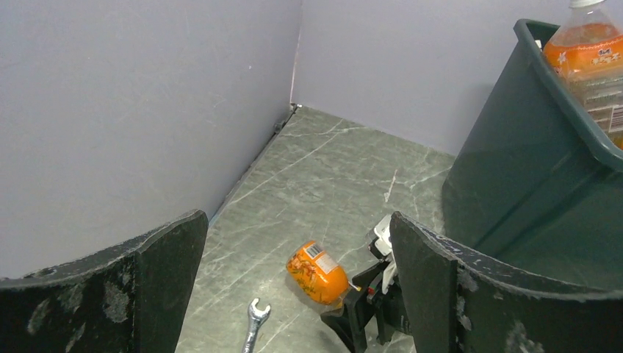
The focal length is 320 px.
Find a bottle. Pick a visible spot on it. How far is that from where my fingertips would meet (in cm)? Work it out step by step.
Where the fingertips would meet: pixel (297, 215), depth ≈ 14.9 cm
Bottle: pixel (319, 275), depth ≈ 46.2 cm
Forward = object depth - fingertip depth = 46.2 - 14.9 = 31.3 cm
Right of the fingertips ≈ 1.9 cm
Down from the fingertips ≈ 12.4 cm
Straight-line distance = √(forward² + right² + down²) = √(31.3² + 1.9² + 12.4²) = 33.7 cm
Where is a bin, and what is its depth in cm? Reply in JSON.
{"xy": [533, 191], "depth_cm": 35.6}
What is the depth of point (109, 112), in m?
0.306
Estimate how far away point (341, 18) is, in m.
0.676
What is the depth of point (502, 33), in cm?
58.7
